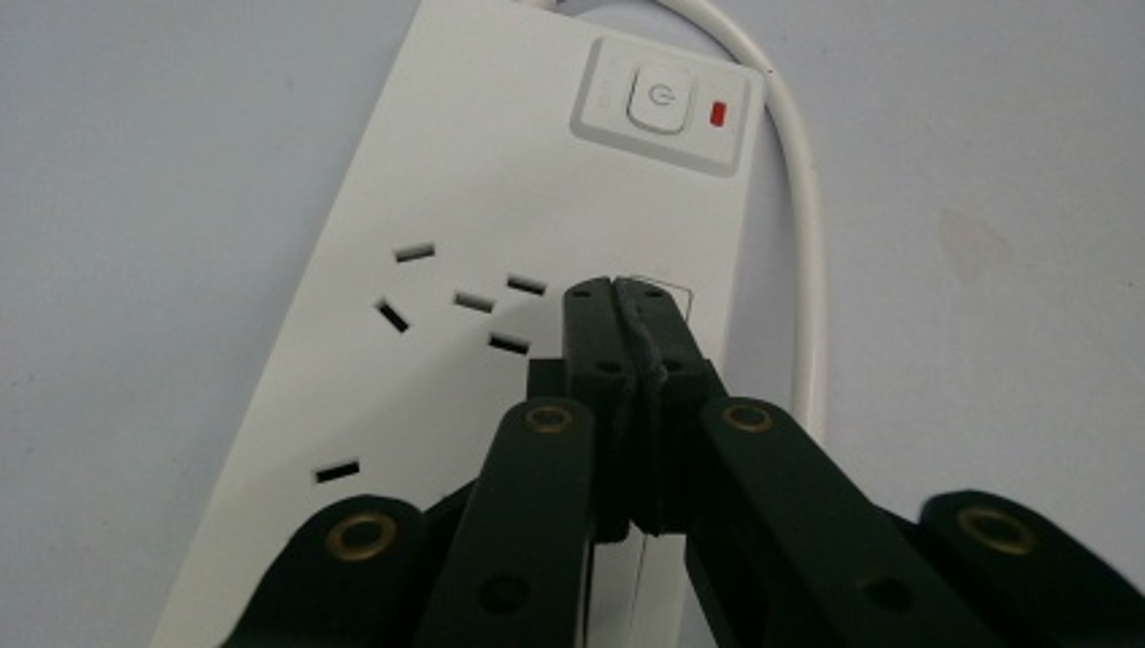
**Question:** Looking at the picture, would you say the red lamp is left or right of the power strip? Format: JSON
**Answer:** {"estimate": "right"}

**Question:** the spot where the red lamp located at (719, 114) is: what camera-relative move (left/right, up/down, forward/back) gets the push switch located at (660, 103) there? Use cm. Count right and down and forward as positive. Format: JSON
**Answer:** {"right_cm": 1.4, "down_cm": 0.2, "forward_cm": 0.2}

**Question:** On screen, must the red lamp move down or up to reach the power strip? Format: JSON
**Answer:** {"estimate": "down"}

